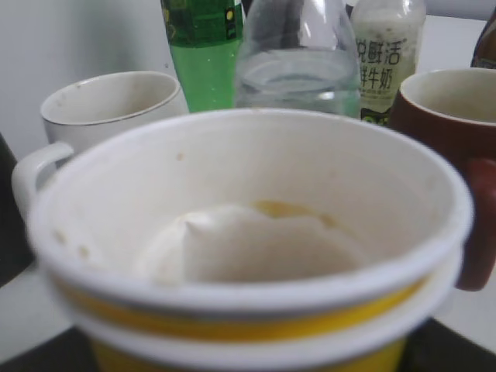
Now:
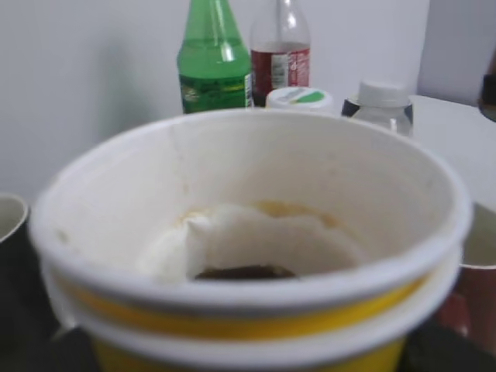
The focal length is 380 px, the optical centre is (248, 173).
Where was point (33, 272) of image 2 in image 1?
[2, 185]
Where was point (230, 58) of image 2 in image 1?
out of view
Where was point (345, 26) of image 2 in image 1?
out of view
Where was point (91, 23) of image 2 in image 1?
out of view
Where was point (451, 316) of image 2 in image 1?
[489, 183]
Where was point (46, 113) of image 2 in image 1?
[7, 24]
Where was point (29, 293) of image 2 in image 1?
[1, 208]
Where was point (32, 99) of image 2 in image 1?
out of view
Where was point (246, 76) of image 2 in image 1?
out of view
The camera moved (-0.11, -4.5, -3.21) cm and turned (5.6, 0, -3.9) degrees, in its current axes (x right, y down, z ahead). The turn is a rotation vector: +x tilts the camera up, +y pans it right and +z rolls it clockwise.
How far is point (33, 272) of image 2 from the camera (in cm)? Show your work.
In image 1: (2, 185)
Lens distortion: small
Without the rotation = (2, 185) rotated by (-5.6, 0, 3.9) degrees = (-1, 205)
Parallax in y = 205 - 272 = -67 px
Pixels from centre = 205 - 173 = 32 px
Depth = (focal length * move down - pixels from centre * move ahead) / parallax = (380 * (-4.5) - 32 * (-3.21)) / (-67) = (-1710 - (-102.72)) / (-67) = -1607.28 / (-67) = 24.0 cm
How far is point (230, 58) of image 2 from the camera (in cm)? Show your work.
In image 1: out of view, so can't triangulate
Depth by eye ≈ 29.8 cm
